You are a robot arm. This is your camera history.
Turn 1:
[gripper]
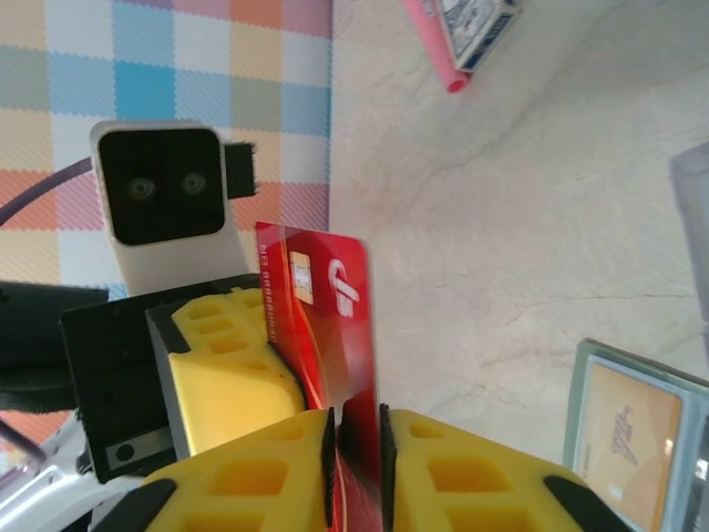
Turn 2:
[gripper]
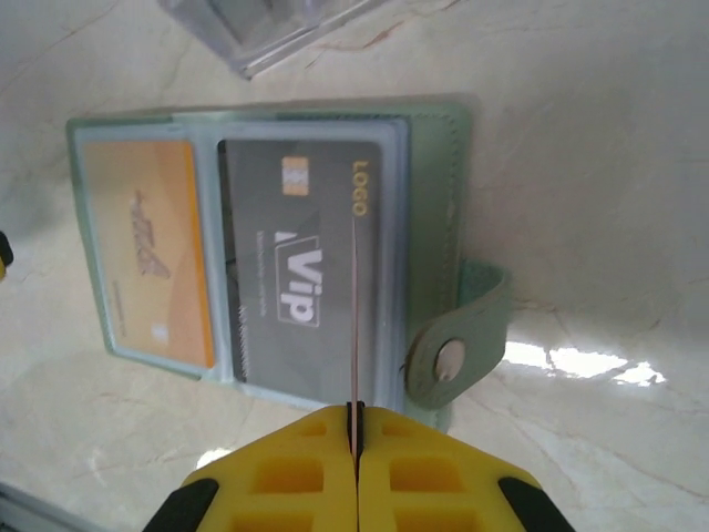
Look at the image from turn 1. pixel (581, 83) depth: 290 mm.
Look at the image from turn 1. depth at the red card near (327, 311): 89 mm.
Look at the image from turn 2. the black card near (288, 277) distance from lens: 140 mm.
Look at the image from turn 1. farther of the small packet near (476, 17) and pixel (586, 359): The small packet near (476, 17).
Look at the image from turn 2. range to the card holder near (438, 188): 121 mm.
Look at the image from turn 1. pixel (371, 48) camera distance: 587 mm.
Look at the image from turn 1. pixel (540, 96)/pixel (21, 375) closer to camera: Pixel (21, 375).
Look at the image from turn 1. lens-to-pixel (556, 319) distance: 316 mm.
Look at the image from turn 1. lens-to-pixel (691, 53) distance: 228 mm.
